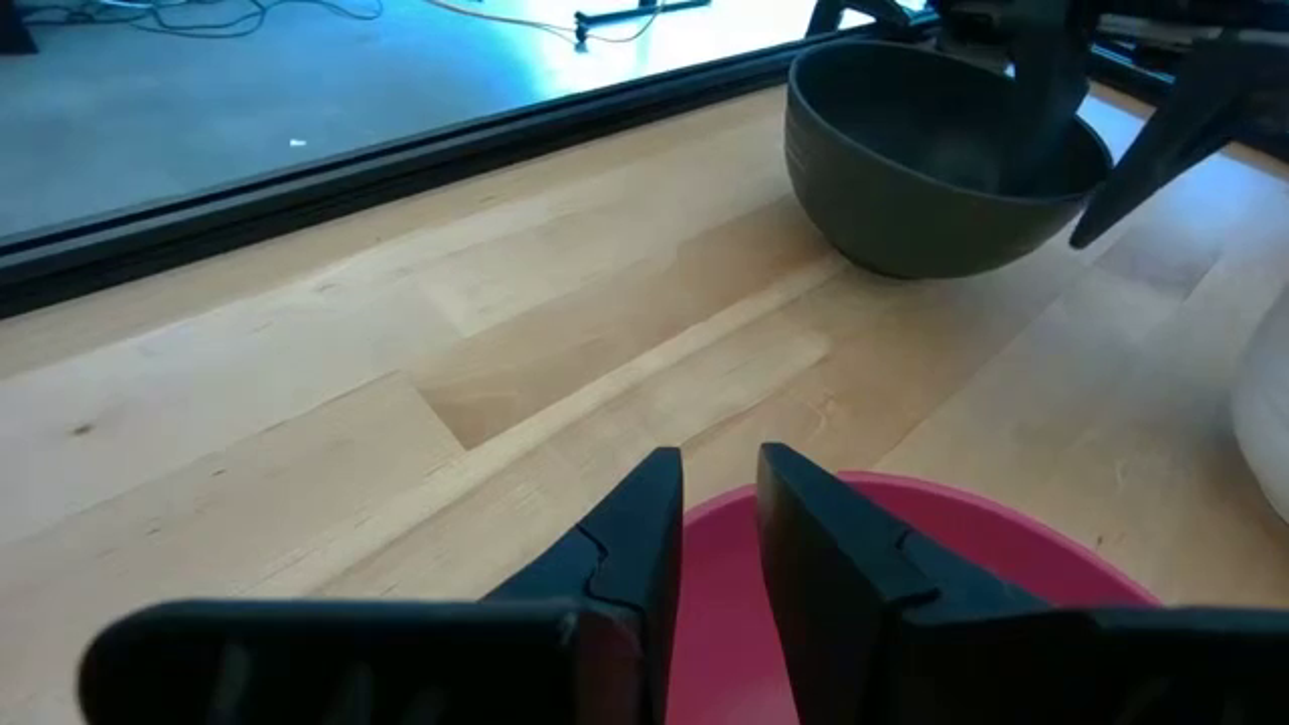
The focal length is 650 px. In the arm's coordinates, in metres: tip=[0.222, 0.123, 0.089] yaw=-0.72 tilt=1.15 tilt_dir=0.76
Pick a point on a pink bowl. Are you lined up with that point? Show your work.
Pink bowl: at (728, 687)
Where the gripper would land, going straight down: (617, 702)
Gap right in the picture ≈ 0.025 m
Gap up in the picture ≈ -0.004 m
Picture right, in the arm's axes = (cos(yaw), sin(yaw)) = (cos(-0.72), sin(-0.72)) = (0.752, -0.659)
Picture up, in the arm's axes = (-sin(yaw), cos(yaw)) = (0.659, 0.752)
Move = gap right × picture right + gap up × picture up = 0.025 × (0.752, -0.659) + (-0.004) × (0.659, 0.752) = (0.016, -0.019) m
New position = tip + move = (0.222, 0.123) + (0.016, -0.019) = (0.238, 0.104) m
Distance to move = √(0.016² + (-0.019)²) = 0.025 m
Lined up (within 0.02 m)? 0.025 ≥ 0.02, so no
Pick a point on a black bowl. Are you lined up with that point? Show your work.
Black bowl: at (897, 109)
Where the gripper would land, going straight down: (617, 702)
Gap right in the picture ≈ 0.138 m
Gap up in the picture ≈ 0.301 m
Picture right, in the arm's axes = (cos(yaw), sin(yaw)) = (cos(-0.72), sin(-0.72)) = (0.752, -0.659)
Picture up, in the arm's axes = (-sin(yaw), cos(yaw)) = (0.659, 0.752)
Move = gap right × picture right + gap up × picture up = 0.138 × (0.752, -0.659) + 0.301 × (0.659, 0.752) = (0.302, 0.135) m
New position = tip + move = (0.222, 0.123) + (0.302, 0.135) = (0.524, 0.258) m
Distance to move = √(0.302² + 0.135²) = 0.331 m
Lined up (within 0.02 m)? 0.331 ≥ 0.02, so no
